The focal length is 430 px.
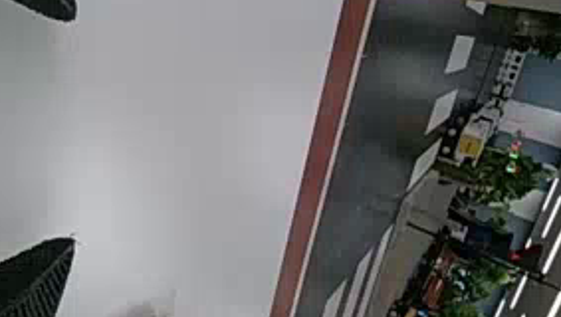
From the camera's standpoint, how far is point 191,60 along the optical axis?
1.019 feet

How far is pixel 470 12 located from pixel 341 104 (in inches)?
172.71

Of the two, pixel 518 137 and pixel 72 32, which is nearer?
pixel 72 32

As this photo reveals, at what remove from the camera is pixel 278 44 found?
0.411 m

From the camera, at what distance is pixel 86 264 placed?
0.959 feet

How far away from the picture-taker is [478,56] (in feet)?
26.806

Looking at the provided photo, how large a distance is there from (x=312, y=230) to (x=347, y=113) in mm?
934

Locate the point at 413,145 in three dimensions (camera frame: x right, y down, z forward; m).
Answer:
(1.718, -0.178, 5.761)

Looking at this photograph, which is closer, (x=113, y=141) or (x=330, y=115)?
(x=113, y=141)

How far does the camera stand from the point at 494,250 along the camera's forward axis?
818.7 cm

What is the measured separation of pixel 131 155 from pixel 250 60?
0.145 meters

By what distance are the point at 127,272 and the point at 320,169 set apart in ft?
9.124

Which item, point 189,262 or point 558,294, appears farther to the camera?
point 558,294

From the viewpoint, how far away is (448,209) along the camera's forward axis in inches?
387.40

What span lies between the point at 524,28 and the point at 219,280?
41.559ft

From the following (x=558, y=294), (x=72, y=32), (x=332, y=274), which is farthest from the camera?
(x=558, y=294)

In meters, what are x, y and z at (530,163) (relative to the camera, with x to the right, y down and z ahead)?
(5.054, 0.082, 9.138)

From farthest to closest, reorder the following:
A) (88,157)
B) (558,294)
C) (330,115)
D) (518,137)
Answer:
(518,137), (558,294), (330,115), (88,157)

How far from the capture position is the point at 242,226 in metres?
0.481

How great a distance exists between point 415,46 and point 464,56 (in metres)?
3.332

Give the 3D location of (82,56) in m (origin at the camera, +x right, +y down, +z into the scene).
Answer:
(-0.112, -0.058, 0.231)

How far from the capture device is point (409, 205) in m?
6.850

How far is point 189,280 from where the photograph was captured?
0.423 metres
